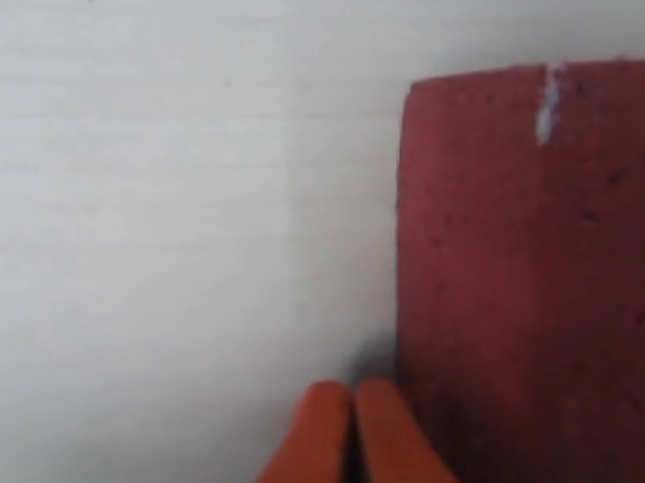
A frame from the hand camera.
please estimate depth for the point at (439, 137)
=> Approx. 11.0 centimetres.
How far do you reckon the point at (400, 259) is from the point at (105, 453)?
=> Approx. 6.0 centimetres.
depth from camera for the point at (601, 296)
=> Approx. 9.0 centimetres.
What's the z-distance of the point at (511, 12) from the camera?
=> Approx. 13.3 centimetres.
